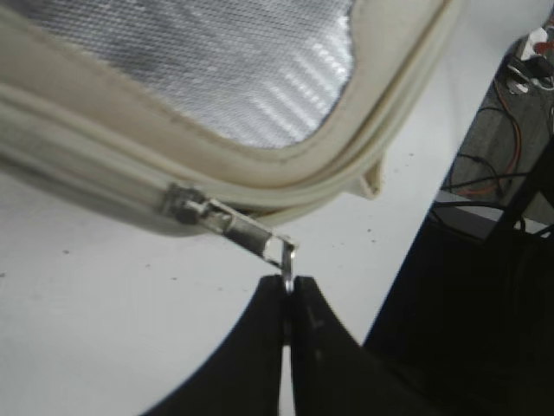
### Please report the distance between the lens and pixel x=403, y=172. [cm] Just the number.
32.8

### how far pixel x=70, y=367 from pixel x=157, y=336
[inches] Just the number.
1.8

